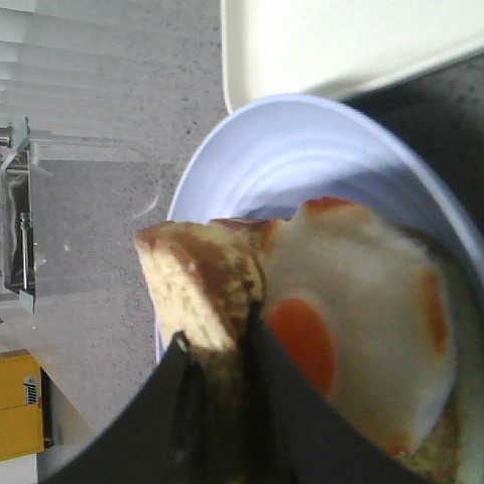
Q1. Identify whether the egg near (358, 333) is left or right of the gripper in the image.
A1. right

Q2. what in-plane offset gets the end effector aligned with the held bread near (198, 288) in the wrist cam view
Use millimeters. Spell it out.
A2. five millimetres left, then twenty-seven millimetres up

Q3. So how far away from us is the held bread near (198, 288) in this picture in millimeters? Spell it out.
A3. ninety-five millimetres

